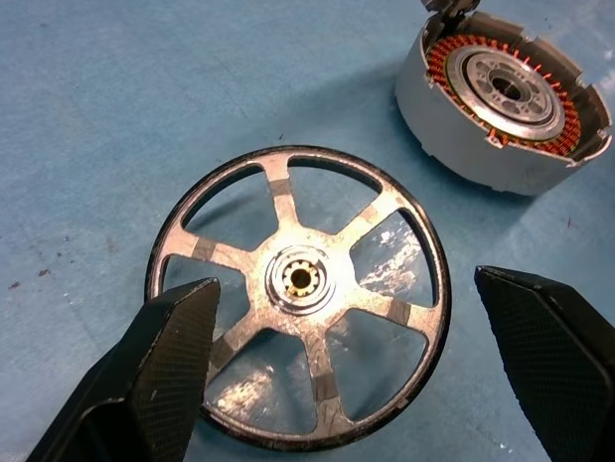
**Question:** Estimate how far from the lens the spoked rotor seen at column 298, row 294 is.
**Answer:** Its depth is about 0.105 m.

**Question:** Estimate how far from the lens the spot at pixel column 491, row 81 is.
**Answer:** Its depth is about 0.177 m.

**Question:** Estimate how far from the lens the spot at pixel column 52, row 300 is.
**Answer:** Its depth is about 0.116 m.

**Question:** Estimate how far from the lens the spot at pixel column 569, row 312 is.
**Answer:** Its depth is about 0.070 m.

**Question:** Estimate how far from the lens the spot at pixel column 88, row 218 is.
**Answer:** Its depth is about 0.130 m.

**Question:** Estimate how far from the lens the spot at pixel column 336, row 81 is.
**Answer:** Its depth is about 0.190 m.

